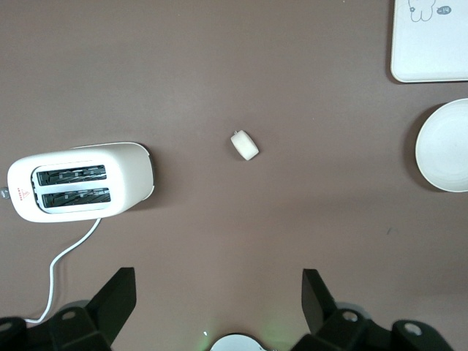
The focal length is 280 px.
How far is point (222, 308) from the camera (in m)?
0.703
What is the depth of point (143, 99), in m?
0.624
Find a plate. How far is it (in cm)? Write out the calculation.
Position in the image: (442, 137)
Edges: (441, 107), (441, 189)
Apparent size = 189 − 107 = 82 px
Actual size ≈ 17.8 cm
Depth = focal length × actual size / apparent size = 280 × 17.8 / 82 = 60.8 cm
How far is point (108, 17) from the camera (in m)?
0.598
